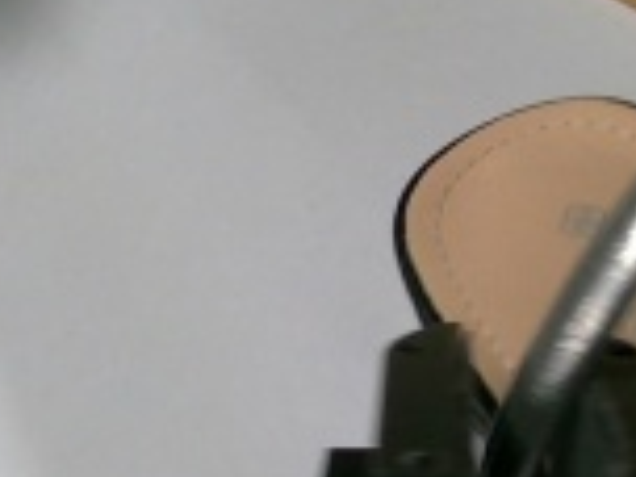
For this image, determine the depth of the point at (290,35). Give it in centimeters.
Around 28.5 centimeters
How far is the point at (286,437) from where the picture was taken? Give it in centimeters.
Around 18.4 centimeters
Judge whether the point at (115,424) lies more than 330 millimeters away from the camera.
No
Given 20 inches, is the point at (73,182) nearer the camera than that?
Yes
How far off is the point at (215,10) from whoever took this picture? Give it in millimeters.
Around 309 millimeters
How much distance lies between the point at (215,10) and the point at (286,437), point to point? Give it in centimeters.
Around 17.1 centimeters
